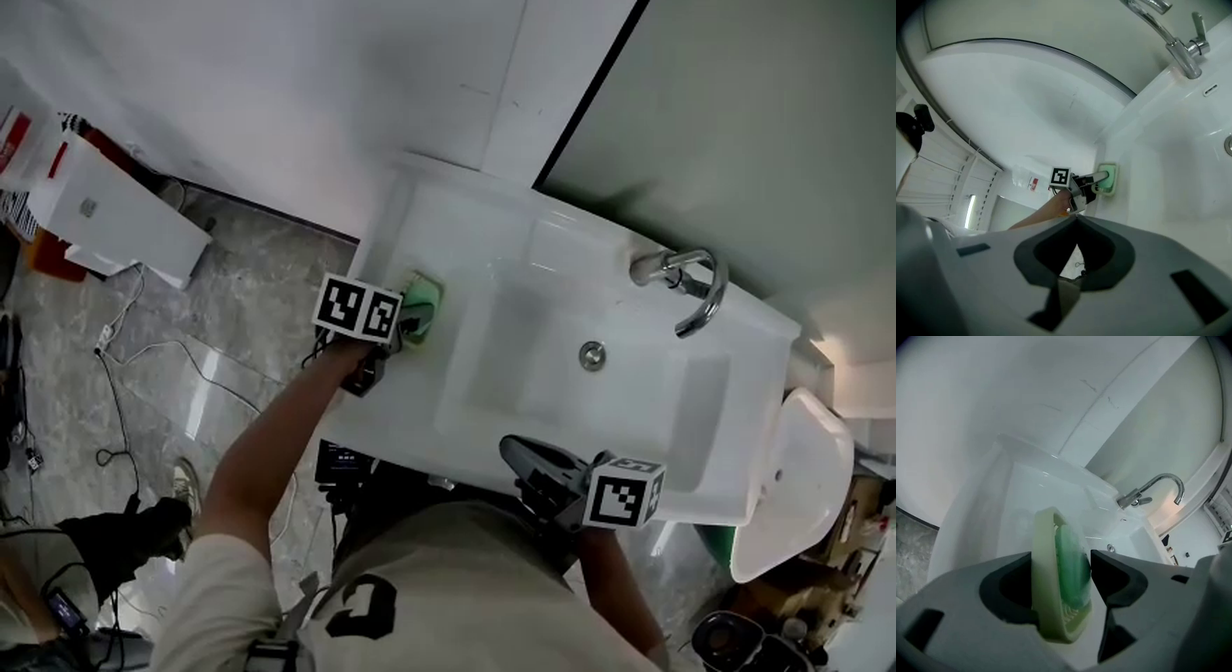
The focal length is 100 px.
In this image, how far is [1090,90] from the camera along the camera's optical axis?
30.2 cm

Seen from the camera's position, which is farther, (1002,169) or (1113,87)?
(1002,169)

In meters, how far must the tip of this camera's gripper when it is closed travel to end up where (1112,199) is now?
0.251

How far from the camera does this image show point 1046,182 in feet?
4.512

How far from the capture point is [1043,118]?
21.17 inches

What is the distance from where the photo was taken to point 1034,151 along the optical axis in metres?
1.065

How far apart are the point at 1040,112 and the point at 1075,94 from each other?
231 mm

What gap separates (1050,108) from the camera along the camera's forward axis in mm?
452

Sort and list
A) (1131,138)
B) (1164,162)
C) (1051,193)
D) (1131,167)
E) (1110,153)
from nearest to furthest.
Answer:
(1164,162) → (1131,167) → (1131,138) → (1110,153) → (1051,193)

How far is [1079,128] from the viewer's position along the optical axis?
51.9 cm

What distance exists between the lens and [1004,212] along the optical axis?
3521 mm

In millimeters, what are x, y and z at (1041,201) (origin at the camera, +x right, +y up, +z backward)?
(-853, -1252, -3587)

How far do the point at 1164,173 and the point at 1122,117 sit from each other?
0.885 feet

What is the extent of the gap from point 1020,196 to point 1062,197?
3.779 metres

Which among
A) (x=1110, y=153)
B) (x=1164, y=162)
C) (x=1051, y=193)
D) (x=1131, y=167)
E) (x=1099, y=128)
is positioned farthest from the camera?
(x=1051, y=193)

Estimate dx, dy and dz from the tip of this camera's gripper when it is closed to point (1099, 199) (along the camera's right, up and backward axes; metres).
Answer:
(0.130, -0.073, -0.255)

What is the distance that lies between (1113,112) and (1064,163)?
2.642 ft

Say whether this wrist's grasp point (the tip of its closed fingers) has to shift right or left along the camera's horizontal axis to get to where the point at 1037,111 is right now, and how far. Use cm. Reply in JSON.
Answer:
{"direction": "left", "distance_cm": 15.7}

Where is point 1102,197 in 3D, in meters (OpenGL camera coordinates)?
(0.143, -0.111, -0.349)

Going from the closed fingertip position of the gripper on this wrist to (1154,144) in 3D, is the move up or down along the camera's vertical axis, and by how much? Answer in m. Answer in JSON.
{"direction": "up", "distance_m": 0.130}

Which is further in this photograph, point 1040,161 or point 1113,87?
point 1040,161

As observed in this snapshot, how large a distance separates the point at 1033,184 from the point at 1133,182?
48.66 inches

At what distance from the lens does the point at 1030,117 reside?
0.566 metres

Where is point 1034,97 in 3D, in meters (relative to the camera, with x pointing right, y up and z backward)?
(-0.148, 0.338, -0.416)

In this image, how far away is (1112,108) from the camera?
334mm

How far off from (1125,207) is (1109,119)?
1.201 ft

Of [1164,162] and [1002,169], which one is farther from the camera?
[1002,169]
